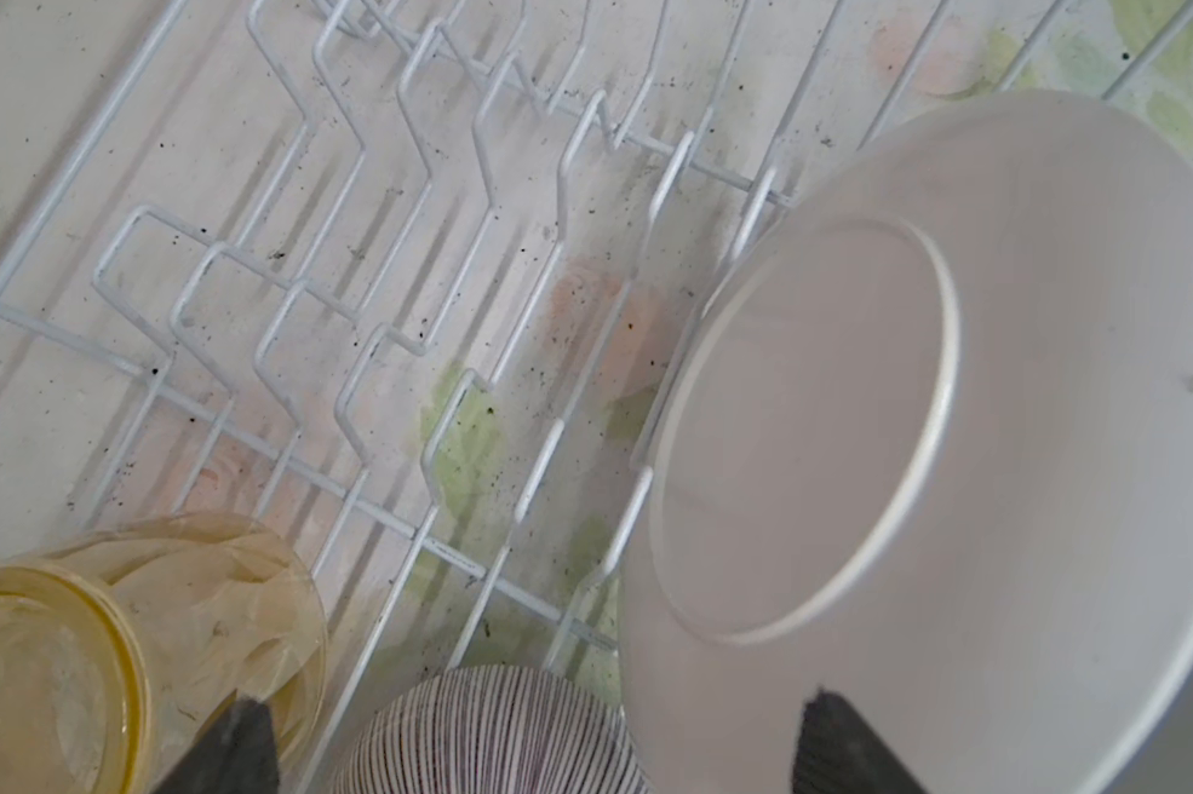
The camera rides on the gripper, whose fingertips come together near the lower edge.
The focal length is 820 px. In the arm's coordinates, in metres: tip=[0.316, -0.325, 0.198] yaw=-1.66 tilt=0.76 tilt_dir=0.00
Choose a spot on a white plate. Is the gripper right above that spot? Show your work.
White plate: pixel (944, 527)
Going straight down, the gripper lands at: (576, 625)
Gap right in the picture ≈ 0.067 m
Gap up in the picture ≈ 0.024 m
Picture right, in the arm's axes = (cos(yaw), sin(yaw)) = (cos(-1.66), sin(-1.66)) = (-0.089, -0.996)
Picture up, in the arm's axes = (-sin(yaw), cos(yaw)) = (0.996, -0.089)
Move = gap right × picture right + gap up × picture up = 0.067 × (-0.089, -0.996) + 0.024 × (0.996, -0.089) = (0.018, -0.069) m
Target = tip + move = (0.316, -0.325) + (0.018, -0.069) = (0.334, -0.394) m
Length of the move = √(0.018² + (-0.069)²) = 0.071 m
Lined up (within 0.02 m)? 0.071 ≥ 0.02, so no
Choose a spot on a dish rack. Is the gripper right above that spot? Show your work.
Dish rack: pixel (499, 108)
Going straight down, the gripper lands at: (576, 625)
Gap right in the picture ≈ -0.028 m
Gap up in the picture ≈ 0.173 m
Picture right, in the arm's axes = (cos(yaw), sin(yaw)) = (cos(-1.66), sin(-1.66)) = (-0.089, -0.996)
Picture up, in the arm's axes = (-sin(yaw), cos(yaw)) = (0.996, -0.089)
Move = gap right × picture right + gap up × picture up = -0.028 × (-0.089, -0.996) + 0.173 × (0.996, -0.089) = (0.175, 0.012) m
Target = tip + move = (0.316, -0.325) + (0.175, 0.012) = (0.491, -0.313) m
Length of the move = √(0.175² + 0.012²) = 0.175 m
Lined up (within 0.02 m)? 0.175 ≥ 0.02, so no
